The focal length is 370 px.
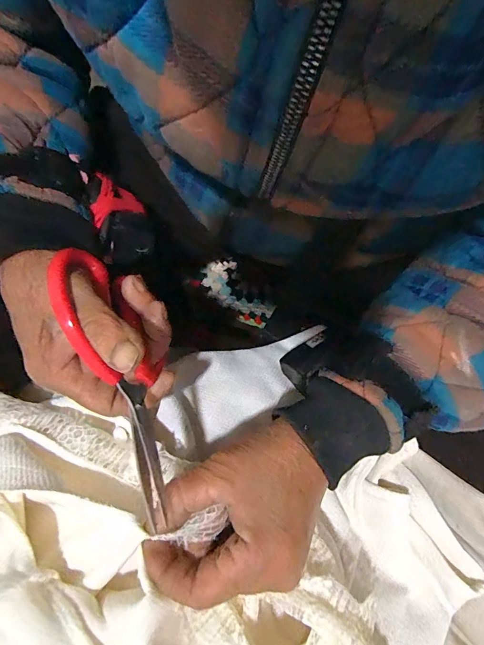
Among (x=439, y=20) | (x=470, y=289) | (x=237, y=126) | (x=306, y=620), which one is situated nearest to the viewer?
(x=439, y=20)

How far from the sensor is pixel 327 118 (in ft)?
0.475

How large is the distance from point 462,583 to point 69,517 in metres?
0.250

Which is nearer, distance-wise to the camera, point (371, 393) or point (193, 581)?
point (193, 581)

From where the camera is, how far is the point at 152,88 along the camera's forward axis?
0.171m

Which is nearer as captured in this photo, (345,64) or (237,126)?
(345,64)

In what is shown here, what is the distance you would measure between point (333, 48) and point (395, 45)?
0.065 feet

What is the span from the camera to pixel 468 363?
0.214 m

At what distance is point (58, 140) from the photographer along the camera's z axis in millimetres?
242

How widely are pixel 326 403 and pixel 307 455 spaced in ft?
0.116

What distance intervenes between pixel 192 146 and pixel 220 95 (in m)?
0.040

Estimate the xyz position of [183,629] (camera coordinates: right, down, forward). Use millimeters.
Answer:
(-31, 161, 195)

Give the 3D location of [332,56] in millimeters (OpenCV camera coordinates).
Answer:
(31, -92, 129)

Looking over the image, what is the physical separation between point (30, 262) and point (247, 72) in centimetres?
14.1

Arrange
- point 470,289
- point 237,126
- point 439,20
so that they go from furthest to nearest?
point 470,289 → point 237,126 → point 439,20

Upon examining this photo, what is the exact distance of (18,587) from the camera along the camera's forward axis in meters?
0.178

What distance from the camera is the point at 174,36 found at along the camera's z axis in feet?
0.484

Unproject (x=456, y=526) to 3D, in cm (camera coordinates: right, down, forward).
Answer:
(15.0, 14.3, 26.1)

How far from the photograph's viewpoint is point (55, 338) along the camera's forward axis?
0.199 m

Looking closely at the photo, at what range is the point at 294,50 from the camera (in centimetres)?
12.9

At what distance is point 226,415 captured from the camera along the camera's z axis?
29.1 centimetres

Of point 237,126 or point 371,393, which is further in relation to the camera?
point 371,393

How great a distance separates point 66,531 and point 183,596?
83 millimetres
